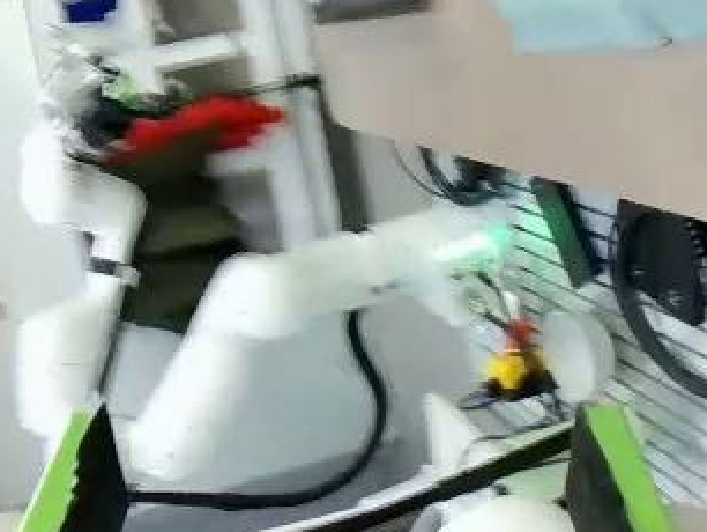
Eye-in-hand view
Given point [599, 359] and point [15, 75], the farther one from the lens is point [15, 75].
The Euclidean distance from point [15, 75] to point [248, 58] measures 1.18 metres.
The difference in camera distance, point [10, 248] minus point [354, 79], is 2.81 metres.
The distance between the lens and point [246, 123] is 4.23 metres.
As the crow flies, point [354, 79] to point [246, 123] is 3.16 metres.
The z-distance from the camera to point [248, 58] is 4.15 metres.
